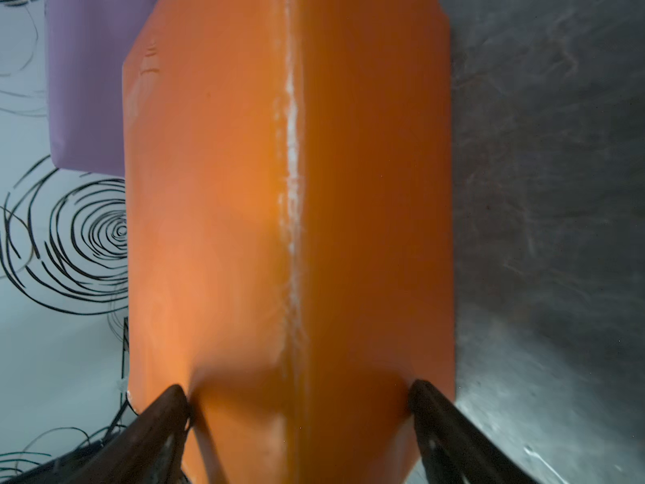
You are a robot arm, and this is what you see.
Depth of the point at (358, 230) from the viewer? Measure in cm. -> around 7.5 cm
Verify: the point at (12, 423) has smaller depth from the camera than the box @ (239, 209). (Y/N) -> N
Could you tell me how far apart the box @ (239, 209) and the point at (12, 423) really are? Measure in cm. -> around 75.5 cm
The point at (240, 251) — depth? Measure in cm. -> around 7.1 cm
